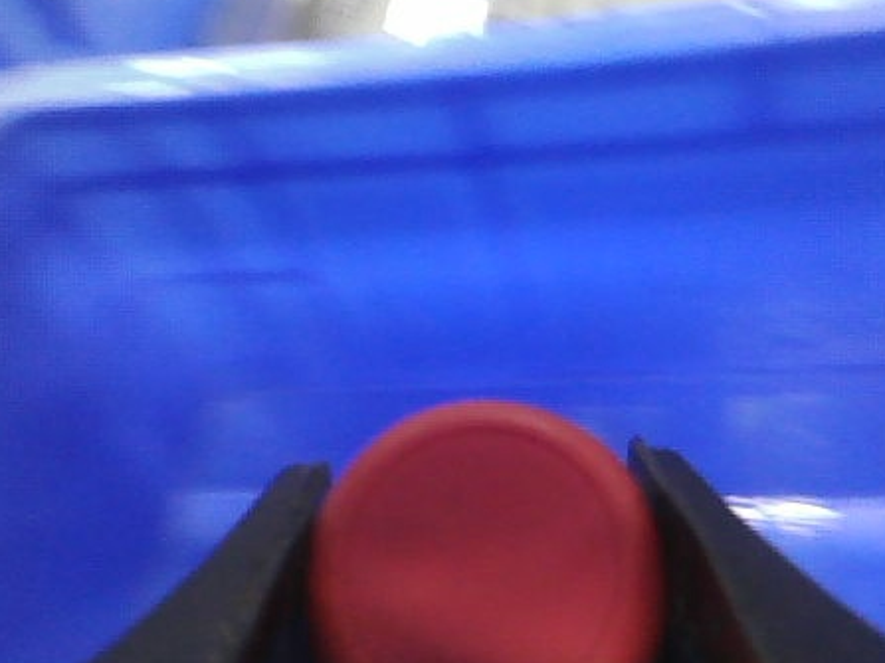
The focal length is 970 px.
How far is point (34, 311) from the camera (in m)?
0.290
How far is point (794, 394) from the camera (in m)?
0.340
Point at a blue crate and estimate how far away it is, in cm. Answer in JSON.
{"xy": [777, 236], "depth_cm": 27.9}
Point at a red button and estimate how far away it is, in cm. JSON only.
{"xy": [488, 578], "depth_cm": 9.9}
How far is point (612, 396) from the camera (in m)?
0.353
